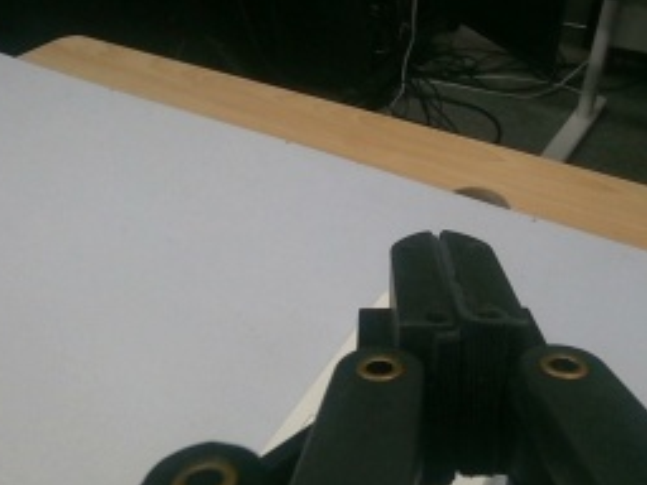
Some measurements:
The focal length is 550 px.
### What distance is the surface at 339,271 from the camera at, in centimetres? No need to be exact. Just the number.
34

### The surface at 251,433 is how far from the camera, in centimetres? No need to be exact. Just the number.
26

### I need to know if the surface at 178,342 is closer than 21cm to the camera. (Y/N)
N

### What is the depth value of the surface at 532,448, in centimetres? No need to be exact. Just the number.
7

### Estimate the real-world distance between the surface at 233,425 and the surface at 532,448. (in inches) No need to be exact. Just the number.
9

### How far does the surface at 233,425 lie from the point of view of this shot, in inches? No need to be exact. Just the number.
10

